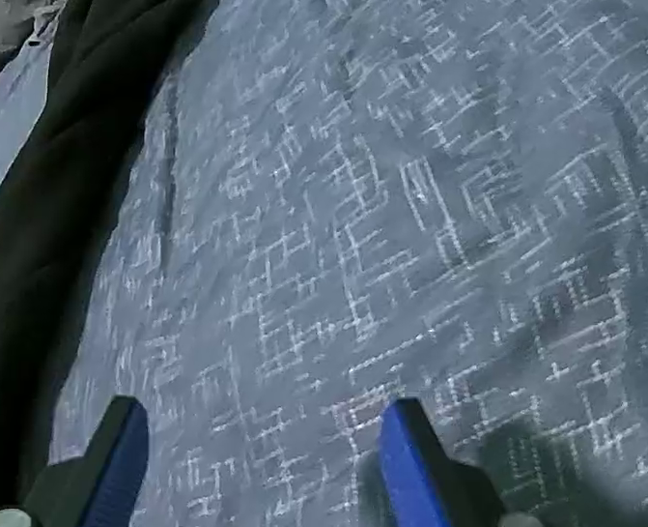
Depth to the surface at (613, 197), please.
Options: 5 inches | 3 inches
5 inches
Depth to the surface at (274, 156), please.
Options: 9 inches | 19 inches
9 inches
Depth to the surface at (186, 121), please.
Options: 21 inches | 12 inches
12 inches
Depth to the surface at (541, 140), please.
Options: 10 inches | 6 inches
6 inches
